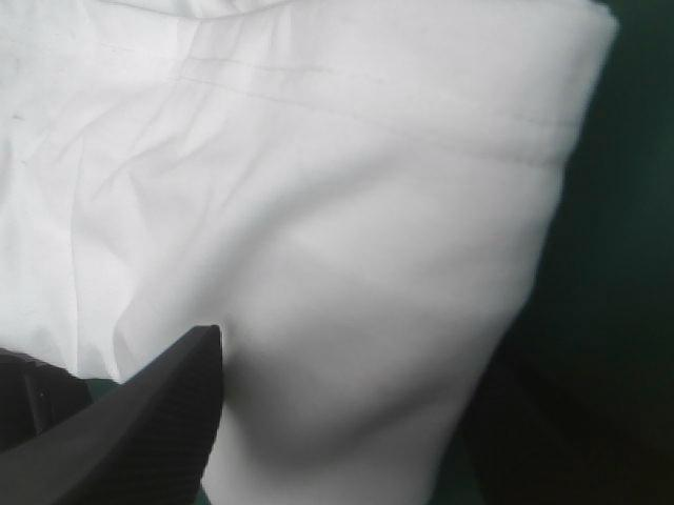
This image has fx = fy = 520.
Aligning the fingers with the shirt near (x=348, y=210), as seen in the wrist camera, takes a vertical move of 4.1 centimetres up.
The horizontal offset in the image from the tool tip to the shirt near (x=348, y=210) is 0.1 centimetres to the right.
